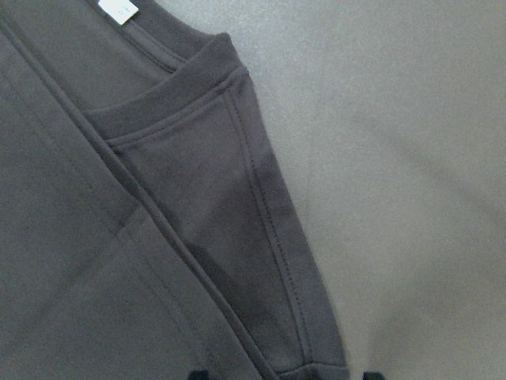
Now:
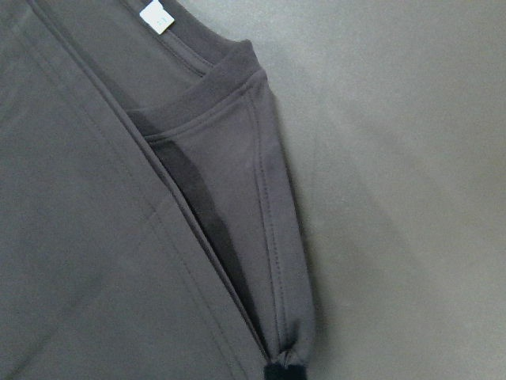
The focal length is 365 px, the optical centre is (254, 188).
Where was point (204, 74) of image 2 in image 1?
[174, 70]
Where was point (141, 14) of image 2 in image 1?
[99, 3]
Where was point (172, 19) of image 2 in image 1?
[136, 8]
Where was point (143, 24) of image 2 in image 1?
[102, 14]
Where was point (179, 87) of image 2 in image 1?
[143, 84]
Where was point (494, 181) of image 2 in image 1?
out of view
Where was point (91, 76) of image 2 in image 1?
[41, 74]
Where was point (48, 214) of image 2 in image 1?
out of view
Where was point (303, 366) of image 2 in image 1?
out of view
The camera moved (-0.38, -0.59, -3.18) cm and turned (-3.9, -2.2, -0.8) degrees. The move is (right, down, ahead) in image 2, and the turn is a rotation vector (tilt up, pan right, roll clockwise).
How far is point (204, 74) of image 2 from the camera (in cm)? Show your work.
Match in image 1: (174, 70)
Lens distortion: small
Without the rotation = (174, 70) rotated by (3.9, 2.2, 0.8) degrees = (189, 42)
Shift in y = 42 - 74 = -32 px
Pixels from centre = 42 - 188 = -146 px
Depth = (focal length · move down - pixels from centre · move ahead) / shift = (365 · (-0.59) - (-146) · (-3.18)) / (-32) = (-215.35 - 464.28) / (-32) = -679.63 / (-32) = 21.2 cm
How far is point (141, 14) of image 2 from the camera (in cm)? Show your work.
Match in image 1: (99, 3)
Lens distortion: small
Without the rotation = (99, 3) rotated by (3.9, 2.2, 0.8) degrees = (113, -28)
Shift in y = -28 - 14 = -42 px
Pixels from centre = -28 - 188 = -216 px
Depth = (focal length · move down - pixels from centre · move ahead) / shift = (365 · (-0.59) - (-216) · (-3.18)) / (-42) = (-215.35 - 686.88) / (-42) = -902.23 / (-42) = 21.5 cm
